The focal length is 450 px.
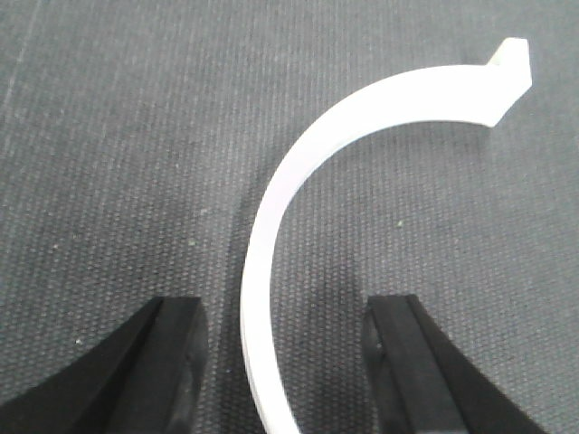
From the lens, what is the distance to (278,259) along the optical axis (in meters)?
0.149

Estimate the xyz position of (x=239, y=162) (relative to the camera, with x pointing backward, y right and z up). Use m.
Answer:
(-0.161, -0.014, 0.012)

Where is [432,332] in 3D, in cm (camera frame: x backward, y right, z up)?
(-9.3, 3.2, -2.8)

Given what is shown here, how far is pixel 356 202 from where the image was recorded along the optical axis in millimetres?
162

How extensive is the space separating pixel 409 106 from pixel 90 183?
115 mm

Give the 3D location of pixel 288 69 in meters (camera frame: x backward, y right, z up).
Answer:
(-0.178, 0.004, 0.051)

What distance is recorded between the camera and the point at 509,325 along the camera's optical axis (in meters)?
0.156

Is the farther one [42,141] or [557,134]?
[557,134]

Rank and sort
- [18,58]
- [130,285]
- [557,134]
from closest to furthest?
1. [130,285]
2. [18,58]
3. [557,134]

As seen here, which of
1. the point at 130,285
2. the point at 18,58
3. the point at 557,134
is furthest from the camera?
the point at 557,134

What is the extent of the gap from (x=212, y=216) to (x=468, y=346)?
0.096 m

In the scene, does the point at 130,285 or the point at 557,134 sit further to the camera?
the point at 557,134

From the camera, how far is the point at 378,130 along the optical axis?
174 millimetres

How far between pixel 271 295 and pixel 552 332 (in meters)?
0.099

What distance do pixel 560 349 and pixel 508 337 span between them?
1.9 centimetres

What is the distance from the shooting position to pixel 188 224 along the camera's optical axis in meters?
0.149

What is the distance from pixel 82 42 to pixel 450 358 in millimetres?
160

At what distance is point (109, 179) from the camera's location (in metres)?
0.151

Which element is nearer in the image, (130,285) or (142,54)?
(130,285)

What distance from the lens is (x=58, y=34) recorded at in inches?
6.59

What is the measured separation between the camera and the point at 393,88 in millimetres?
155

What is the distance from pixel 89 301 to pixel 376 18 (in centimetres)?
15.9

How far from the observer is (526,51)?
16.8cm
